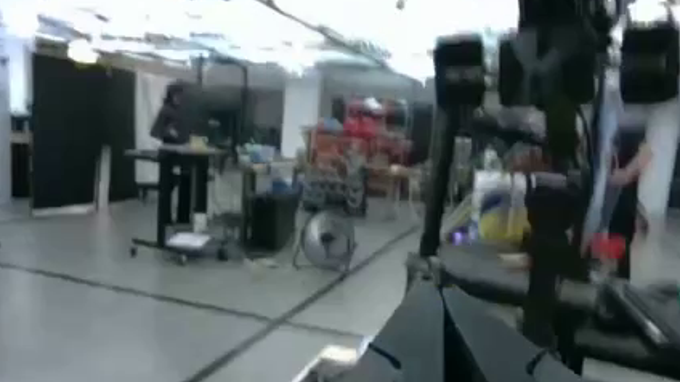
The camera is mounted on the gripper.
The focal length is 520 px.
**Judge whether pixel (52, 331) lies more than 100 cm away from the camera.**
yes

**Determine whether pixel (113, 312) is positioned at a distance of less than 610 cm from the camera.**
yes

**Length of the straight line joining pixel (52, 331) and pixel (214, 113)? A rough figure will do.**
About 222 cm, straight-line.

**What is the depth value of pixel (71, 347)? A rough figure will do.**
It's about 233 cm away.

